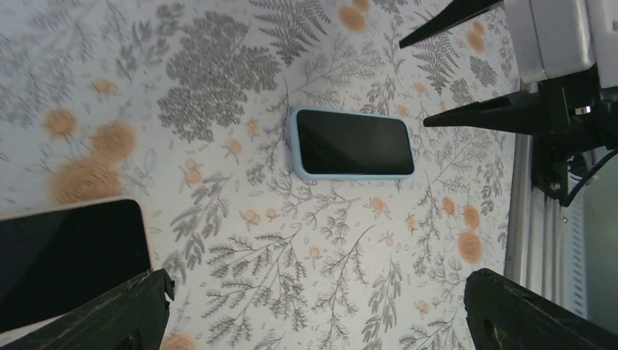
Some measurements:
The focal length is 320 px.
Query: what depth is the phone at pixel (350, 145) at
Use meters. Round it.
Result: 0.34 m
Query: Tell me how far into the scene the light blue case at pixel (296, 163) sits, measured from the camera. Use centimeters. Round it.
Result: 31 cm
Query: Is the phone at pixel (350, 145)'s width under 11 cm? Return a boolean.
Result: true
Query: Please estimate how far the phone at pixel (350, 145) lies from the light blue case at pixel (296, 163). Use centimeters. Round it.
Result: 7 cm
